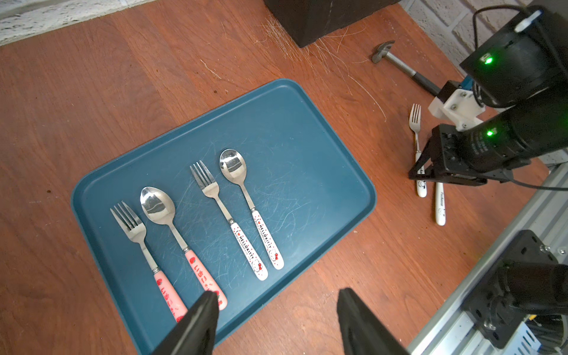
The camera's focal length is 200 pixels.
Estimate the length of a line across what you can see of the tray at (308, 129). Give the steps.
Actual size ≈ 38.7 cm
Edge pixels: (105, 283), (353, 157)
Apparent size = sqrt((353 - 105)^2 + (283 - 157)^2) = 278 px
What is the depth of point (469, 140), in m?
0.26
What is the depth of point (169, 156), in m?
0.30
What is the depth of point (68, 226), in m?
0.26
